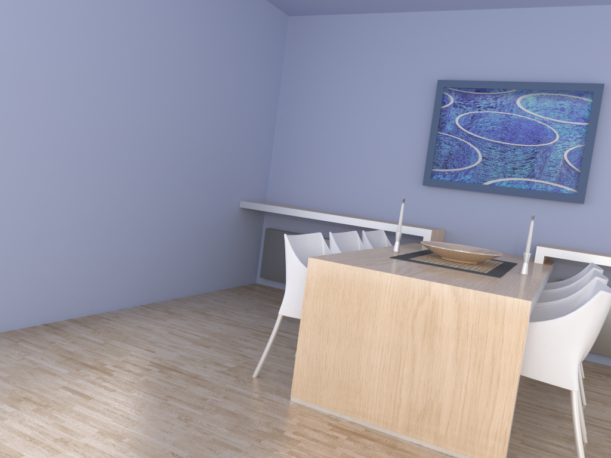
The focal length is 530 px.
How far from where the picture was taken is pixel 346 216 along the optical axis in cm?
454

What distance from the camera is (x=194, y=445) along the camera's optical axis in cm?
207

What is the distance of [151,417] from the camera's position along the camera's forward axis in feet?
7.36

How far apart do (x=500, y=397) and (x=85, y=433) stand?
65.1 inches

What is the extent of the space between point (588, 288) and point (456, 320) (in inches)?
31.0

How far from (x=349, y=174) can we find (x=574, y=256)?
207 cm

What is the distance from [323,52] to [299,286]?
10.1ft

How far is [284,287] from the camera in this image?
5.30 metres

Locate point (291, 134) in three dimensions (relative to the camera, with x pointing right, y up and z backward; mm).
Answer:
(-139, 937, -5243)

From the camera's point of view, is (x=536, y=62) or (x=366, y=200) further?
(x=366, y=200)

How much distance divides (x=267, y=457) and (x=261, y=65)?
3.78 metres

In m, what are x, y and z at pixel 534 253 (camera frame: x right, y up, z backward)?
(1.84, -0.19, -4.24)

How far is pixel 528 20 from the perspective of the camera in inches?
167

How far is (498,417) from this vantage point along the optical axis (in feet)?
7.09

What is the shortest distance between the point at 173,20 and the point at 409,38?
2061 mm

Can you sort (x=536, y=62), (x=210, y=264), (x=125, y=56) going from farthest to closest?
(x=210, y=264) → (x=536, y=62) → (x=125, y=56)

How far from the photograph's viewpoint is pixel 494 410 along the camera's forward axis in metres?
2.17

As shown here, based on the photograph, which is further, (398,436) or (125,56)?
(125,56)

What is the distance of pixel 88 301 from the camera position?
11.7ft

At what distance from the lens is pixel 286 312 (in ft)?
9.15

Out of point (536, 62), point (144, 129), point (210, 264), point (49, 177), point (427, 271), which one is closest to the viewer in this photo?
point (427, 271)

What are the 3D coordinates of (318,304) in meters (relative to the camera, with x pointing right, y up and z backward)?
(0.06, -0.36, -2.53)

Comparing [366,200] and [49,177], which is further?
[366,200]
